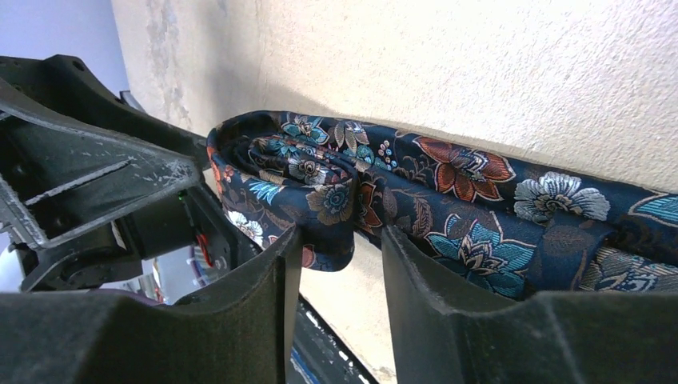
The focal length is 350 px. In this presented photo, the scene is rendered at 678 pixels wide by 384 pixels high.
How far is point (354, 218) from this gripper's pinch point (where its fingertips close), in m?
0.013

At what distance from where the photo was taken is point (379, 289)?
0.186m

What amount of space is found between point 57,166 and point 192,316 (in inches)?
7.08

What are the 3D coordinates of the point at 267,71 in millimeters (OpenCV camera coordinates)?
(-47, -76, 208)

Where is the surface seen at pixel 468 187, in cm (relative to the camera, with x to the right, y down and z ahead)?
(4.2, -0.4, 11.9)

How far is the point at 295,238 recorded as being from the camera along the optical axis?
12.7cm

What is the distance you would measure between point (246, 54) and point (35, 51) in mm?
416

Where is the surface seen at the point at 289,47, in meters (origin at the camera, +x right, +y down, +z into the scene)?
(-0.030, -0.080, 0.184)

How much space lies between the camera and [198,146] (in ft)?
0.763

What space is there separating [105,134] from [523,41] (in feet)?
0.604

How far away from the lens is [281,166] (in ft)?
0.545

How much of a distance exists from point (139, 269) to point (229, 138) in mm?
233

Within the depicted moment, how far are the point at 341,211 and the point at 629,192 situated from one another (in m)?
0.093

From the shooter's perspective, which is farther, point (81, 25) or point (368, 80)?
point (81, 25)

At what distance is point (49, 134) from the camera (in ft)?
0.545

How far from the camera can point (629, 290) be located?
0.084 m

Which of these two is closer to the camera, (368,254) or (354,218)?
(354,218)

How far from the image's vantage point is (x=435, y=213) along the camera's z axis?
0.123 m

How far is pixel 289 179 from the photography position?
0.496 feet

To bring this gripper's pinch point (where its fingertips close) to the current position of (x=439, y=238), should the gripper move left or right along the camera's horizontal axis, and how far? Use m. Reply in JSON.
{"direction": "right", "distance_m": 0.035}

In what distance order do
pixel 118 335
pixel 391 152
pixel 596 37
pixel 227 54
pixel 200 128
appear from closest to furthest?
pixel 118 335
pixel 596 37
pixel 391 152
pixel 227 54
pixel 200 128

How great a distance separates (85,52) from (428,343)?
603 millimetres

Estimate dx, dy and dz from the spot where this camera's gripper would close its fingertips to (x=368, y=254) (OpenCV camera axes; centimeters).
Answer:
(1.4, 1.5, 3.5)

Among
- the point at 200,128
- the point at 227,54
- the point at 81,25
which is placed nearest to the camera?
the point at 227,54

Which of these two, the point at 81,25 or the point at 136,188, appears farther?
the point at 81,25

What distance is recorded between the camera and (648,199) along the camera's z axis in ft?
0.269

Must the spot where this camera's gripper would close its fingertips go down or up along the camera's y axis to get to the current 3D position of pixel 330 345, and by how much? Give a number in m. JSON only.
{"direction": "down", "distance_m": 0.088}
